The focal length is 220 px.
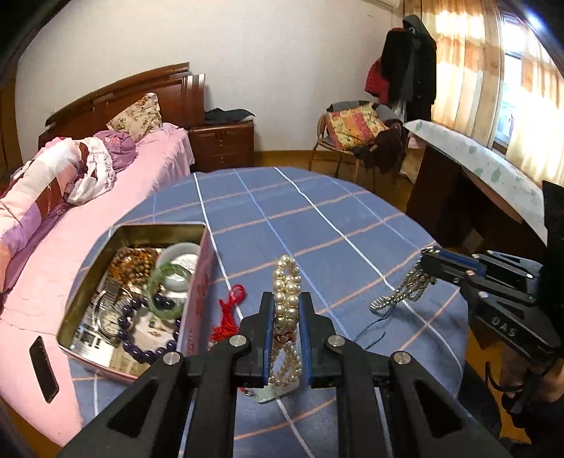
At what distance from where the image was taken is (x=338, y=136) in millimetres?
1359

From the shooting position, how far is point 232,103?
169.7 cm

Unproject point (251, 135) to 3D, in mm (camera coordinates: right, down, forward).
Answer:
(-264, -869, 1588)

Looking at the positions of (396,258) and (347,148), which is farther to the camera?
(347,148)

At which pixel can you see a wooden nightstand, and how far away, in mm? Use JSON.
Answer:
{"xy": [221, 144], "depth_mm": 1584}

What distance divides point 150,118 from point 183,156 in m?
0.499

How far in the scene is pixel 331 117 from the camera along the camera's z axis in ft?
4.581

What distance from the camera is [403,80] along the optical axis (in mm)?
1190

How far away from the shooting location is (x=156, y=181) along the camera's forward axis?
84.1 centimetres

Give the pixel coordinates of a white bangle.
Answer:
(179, 260)

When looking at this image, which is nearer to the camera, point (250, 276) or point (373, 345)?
point (373, 345)

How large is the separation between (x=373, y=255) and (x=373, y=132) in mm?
1313

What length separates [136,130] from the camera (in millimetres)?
1176

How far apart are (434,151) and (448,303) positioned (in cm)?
110.7

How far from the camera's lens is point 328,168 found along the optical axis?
1.967 m

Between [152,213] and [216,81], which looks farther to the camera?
[216,81]

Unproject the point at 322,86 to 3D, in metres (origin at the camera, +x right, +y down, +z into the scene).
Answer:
(0.392, -1.586, 1.750)

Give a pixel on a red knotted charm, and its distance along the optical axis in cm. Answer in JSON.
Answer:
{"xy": [229, 313], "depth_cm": 21.4}

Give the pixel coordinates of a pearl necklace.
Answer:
(287,310)

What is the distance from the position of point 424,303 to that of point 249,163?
1765 mm

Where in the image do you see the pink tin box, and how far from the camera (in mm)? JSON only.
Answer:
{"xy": [200, 278], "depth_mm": 217}

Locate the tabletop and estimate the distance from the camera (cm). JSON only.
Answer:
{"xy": [317, 218], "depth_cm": 35.6}

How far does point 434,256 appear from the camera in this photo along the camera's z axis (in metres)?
0.147
